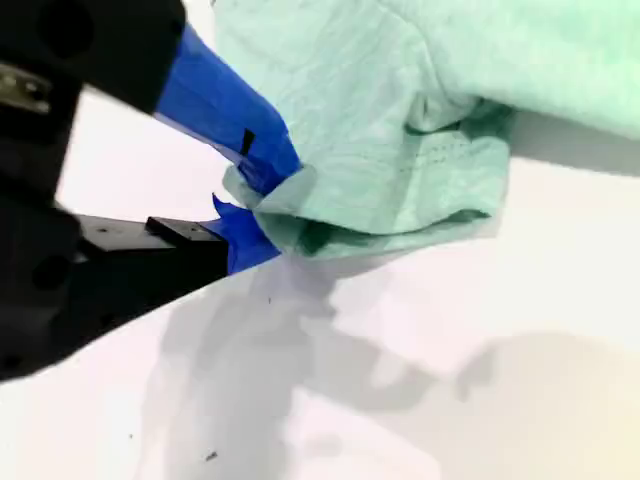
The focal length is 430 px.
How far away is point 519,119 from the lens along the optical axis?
0.347 ft
